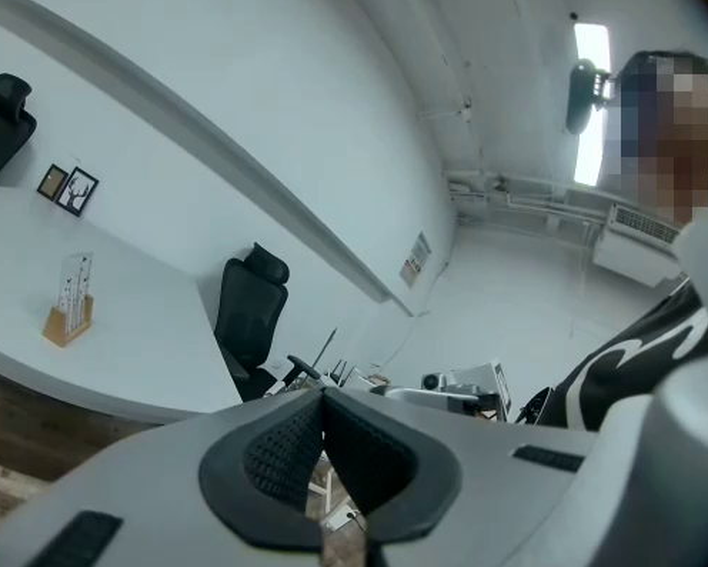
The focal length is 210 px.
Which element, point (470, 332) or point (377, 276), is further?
point (470, 332)

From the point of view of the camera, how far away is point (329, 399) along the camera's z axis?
9.6 cm

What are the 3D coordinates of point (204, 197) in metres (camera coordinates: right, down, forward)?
(-0.775, -0.467, 0.931)

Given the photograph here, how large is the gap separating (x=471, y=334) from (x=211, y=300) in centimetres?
255.8

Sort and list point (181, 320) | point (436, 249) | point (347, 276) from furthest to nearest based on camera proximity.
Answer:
point (436, 249)
point (347, 276)
point (181, 320)

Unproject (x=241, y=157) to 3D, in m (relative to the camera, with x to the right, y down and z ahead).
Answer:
(-0.588, -0.695, 0.975)

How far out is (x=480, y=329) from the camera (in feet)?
7.56

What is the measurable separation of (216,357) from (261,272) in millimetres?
786

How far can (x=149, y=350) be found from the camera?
0.31 meters

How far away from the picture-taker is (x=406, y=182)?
184.9cm

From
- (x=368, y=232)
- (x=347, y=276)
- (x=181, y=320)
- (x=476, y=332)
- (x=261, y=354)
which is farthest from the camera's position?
(x=476, y=332)

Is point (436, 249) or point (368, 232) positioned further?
point (436, 249)

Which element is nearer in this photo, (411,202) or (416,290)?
(411,202)

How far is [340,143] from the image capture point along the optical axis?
49.78 inches

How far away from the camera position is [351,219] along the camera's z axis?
151.0 centimetres

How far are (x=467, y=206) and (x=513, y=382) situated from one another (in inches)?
84.58

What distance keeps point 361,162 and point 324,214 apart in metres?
0.51

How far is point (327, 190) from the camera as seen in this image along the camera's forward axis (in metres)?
1.30

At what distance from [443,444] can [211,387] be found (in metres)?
0.46

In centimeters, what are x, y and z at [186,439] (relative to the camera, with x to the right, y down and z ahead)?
(-5.9, 5.8, 5.3)

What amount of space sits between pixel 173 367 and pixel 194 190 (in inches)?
38.68

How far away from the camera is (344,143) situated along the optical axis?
129.0 cm

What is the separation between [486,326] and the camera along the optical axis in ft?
7.51
